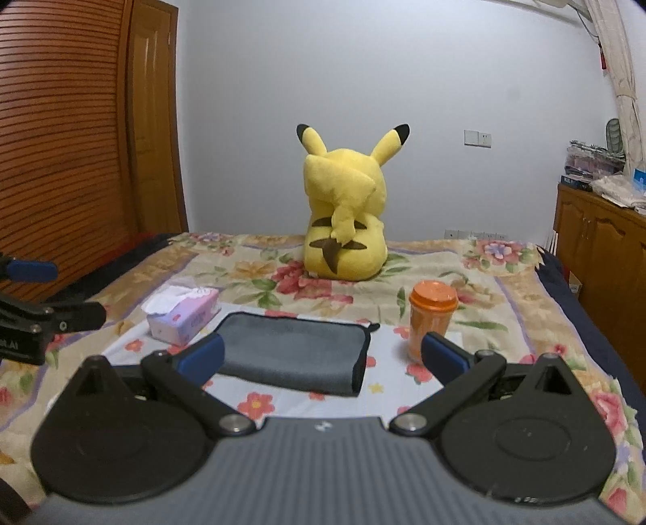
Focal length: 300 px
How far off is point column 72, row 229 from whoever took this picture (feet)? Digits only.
2.3

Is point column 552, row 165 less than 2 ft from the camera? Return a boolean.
False

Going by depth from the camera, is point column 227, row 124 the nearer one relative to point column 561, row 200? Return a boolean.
False

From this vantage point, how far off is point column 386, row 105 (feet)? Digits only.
5.0

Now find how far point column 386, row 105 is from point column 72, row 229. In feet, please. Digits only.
5.4

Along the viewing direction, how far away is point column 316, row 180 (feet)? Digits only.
2.5

